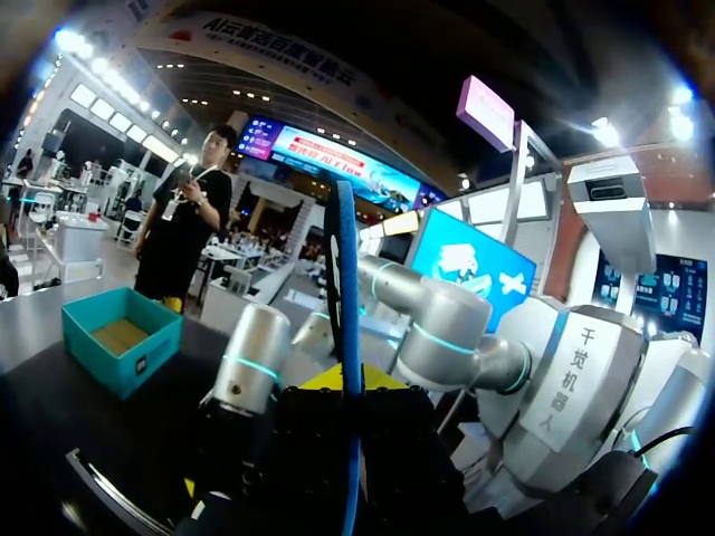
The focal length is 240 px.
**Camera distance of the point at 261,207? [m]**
Roughly 6.5 m.

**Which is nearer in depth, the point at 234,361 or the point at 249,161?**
The point at 234,361.

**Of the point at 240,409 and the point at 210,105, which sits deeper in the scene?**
The point at 210,105.

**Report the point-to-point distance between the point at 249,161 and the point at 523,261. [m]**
Roughly 7.5 m.

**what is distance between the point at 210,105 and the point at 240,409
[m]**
Roughly 8.4 m.

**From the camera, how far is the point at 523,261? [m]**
Roughly 1.5 m.

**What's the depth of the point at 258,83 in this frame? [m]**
Roughly 4.2 m.

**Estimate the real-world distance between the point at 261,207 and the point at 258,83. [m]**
Roughly 3.7 m.

